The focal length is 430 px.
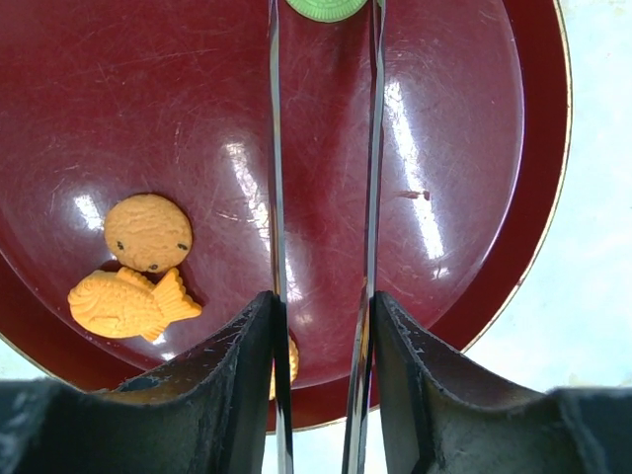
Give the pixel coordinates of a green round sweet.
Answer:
(328,9)

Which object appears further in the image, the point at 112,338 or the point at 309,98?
the point at 112,338

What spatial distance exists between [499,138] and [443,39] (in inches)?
2.20

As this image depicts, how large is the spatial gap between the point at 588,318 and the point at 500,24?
0.576 ft

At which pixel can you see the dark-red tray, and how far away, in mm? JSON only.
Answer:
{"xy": [471, 197], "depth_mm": 221}

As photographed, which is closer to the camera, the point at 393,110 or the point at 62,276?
the point at 393,110

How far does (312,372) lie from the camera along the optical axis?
0.818ft

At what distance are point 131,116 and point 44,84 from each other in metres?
0.04

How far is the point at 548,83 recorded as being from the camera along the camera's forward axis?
0.19m

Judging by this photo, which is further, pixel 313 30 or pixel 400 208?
pixel 400 208

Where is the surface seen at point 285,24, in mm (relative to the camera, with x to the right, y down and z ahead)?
(-14, -98, 198)

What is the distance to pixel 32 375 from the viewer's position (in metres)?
0.26

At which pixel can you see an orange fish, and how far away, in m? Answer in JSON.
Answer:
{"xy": [130, 301], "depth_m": 0.221}

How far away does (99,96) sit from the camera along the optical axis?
0.21m

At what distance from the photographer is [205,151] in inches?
8.42

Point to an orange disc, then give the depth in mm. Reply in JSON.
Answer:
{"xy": [147, 232], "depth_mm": 219}

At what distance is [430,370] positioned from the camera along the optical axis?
0.264 feet

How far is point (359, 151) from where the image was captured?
0.21m

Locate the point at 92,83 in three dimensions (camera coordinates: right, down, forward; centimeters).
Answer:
(-10.5, -7.2, 20.5)

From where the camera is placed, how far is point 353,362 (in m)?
0.23

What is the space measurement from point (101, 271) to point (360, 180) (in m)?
0.14
